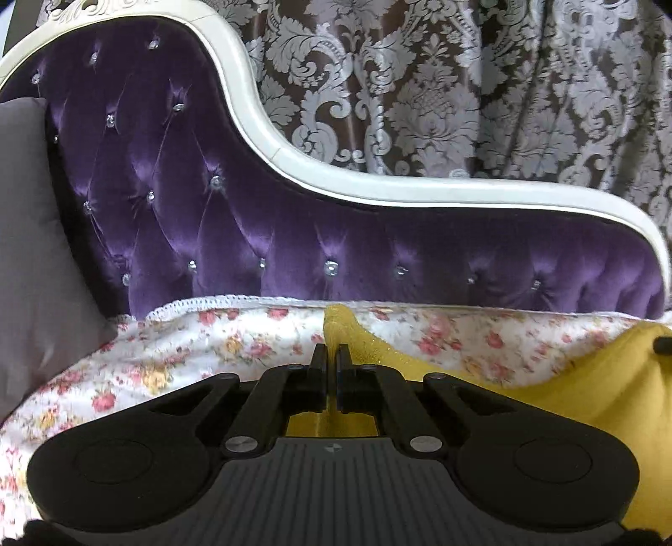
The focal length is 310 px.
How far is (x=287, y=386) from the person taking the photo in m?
0.09

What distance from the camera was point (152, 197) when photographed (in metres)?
0.36

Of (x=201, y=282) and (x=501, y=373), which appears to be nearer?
(x=501, y=373)

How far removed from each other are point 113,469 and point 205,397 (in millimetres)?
37

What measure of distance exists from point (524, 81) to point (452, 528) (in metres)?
0.47

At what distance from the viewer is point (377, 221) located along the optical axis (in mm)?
394

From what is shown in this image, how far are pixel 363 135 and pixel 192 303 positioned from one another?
0.33 metres

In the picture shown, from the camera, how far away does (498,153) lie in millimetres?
382

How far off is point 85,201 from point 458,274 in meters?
0.52

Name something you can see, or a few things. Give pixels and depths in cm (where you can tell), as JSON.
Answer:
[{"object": "yellow garment", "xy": [567, 387]}, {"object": "brown damask curtain", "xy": [441, 84], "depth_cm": 32.9}, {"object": "grey cushion", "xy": [30, 235]}]

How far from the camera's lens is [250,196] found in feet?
1.28

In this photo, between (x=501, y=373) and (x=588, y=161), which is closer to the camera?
(x=501, y=373)

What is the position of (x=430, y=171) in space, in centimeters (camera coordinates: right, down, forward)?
(13.7, -15.2, 40.0)

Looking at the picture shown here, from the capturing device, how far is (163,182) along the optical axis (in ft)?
1.18

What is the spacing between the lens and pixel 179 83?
1.075 feet

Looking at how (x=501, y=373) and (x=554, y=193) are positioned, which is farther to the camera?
(x=554, y=193)

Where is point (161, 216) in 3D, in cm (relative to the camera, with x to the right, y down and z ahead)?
(-22.9, -8.7, 37.1)

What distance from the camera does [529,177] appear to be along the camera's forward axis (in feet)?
1.22
